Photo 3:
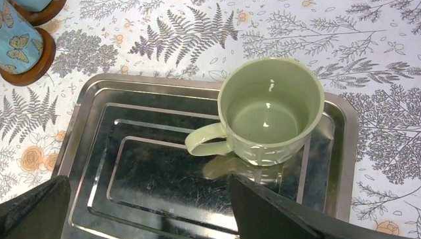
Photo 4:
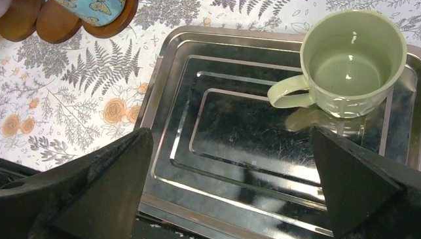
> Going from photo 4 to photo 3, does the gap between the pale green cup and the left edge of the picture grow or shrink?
Shrink
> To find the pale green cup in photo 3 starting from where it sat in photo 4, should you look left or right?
Left
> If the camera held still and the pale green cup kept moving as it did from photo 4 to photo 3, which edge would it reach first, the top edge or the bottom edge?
The bottom edge
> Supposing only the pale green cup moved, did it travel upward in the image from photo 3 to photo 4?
Yes
